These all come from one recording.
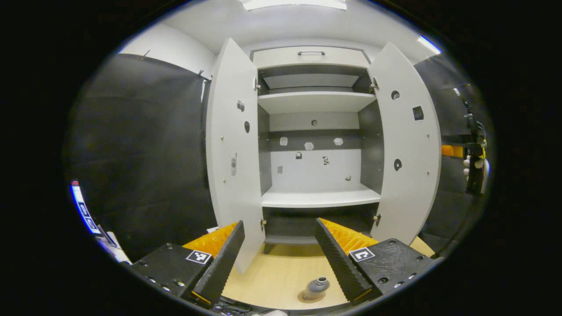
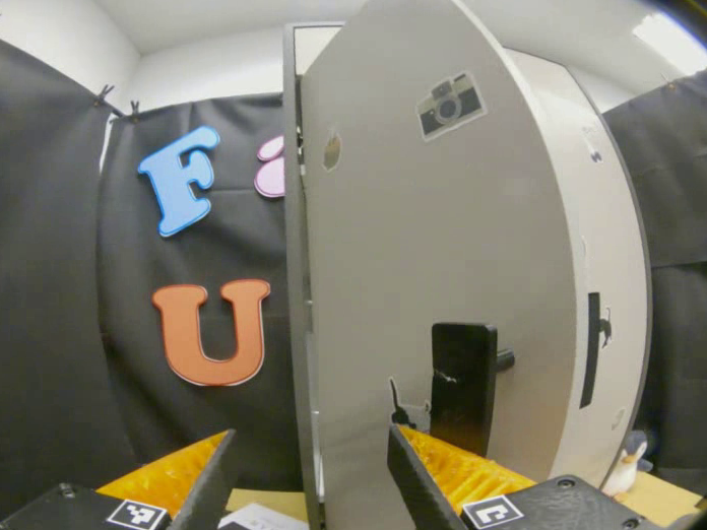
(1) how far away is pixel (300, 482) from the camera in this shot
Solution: 702 mm
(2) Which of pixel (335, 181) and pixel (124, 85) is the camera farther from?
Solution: pixel (124, 85)
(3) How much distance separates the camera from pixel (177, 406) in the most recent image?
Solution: 688 mm
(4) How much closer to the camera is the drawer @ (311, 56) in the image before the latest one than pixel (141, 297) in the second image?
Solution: 307 mm
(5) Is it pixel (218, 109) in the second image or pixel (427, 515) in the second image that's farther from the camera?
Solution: pixel (218, 109) in the second image
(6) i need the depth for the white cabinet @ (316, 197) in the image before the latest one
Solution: 515 mm
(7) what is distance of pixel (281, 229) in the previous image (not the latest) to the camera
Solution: 568 mm
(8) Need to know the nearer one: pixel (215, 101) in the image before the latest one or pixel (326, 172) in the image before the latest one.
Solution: pixel (215, 101) in the image before the latest one
